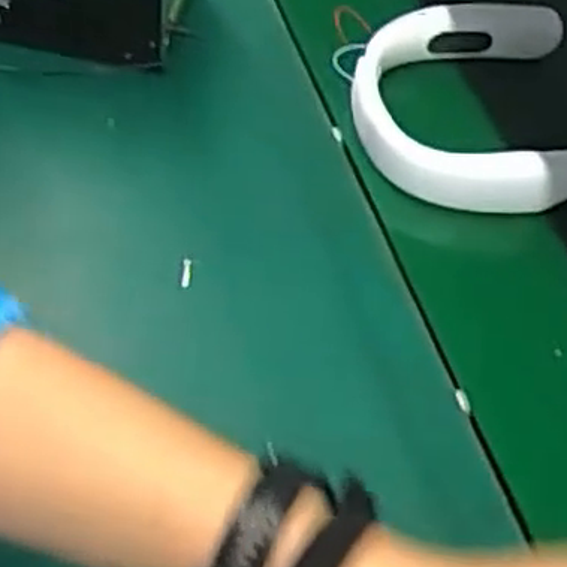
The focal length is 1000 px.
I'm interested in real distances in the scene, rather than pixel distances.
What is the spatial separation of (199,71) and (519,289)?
0.303 m

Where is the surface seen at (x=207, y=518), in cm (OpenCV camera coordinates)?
(-3.0, 9.4, 42.1)

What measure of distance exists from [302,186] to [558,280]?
20.8cm

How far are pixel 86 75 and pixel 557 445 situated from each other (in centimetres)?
44.7

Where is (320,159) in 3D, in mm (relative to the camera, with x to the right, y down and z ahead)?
(28, -91, 729)

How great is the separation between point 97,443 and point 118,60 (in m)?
0.427

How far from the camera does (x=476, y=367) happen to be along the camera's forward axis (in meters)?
0.739

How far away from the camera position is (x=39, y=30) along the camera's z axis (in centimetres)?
77.6

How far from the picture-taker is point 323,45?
44.26 inches

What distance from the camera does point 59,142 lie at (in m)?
0.760

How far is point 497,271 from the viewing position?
2.519 feet

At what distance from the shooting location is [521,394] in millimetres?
722

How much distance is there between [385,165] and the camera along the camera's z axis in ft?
2.531

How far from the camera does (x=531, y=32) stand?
846 mm

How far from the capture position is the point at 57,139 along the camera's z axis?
76.0 cm

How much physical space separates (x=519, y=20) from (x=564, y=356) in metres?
0.312

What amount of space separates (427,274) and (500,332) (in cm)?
7.8

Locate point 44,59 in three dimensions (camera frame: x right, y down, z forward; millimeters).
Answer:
(-185, -175, 785)
